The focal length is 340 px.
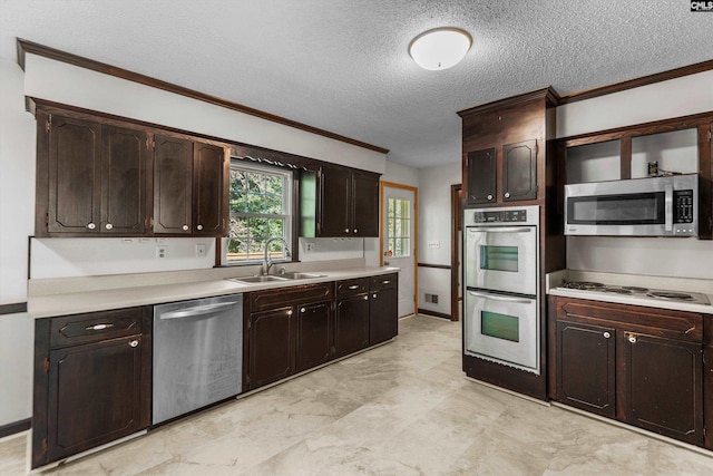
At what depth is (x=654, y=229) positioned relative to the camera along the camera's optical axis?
8.25 feet

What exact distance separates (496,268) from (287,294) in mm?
1973

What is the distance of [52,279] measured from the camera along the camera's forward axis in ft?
8.23

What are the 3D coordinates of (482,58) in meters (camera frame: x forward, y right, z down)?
(2.42, 0.89, -1.26)

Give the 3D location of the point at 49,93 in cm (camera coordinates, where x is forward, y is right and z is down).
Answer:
(235, -210, -99)

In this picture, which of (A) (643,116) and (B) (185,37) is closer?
(B) (185,37)

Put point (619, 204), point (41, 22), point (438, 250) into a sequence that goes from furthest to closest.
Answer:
point (438, 250)
point (619, 204)
point (41, 22)

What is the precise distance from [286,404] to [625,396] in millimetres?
2601

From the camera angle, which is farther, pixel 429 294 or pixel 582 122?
pixel 429 294

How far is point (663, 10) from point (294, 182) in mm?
3327

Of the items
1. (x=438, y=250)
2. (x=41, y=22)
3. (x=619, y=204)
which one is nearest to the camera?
(x=41, y=22)

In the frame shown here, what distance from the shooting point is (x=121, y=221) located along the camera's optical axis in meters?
2.58

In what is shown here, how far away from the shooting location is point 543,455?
7.29ft

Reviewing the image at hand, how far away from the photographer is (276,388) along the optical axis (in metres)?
3.15

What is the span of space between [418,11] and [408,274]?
14.5 ft

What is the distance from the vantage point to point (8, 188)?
95.6 inches

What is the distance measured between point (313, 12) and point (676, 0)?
76.2 inches

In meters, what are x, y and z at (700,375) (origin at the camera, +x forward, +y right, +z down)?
(2.26, 2.27, 0.90)

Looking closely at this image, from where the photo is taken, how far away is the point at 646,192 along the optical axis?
2.54m

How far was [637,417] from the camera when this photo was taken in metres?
2.48

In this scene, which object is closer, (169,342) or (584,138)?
(169,342)

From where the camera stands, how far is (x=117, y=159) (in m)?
2.56

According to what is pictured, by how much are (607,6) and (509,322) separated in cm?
238
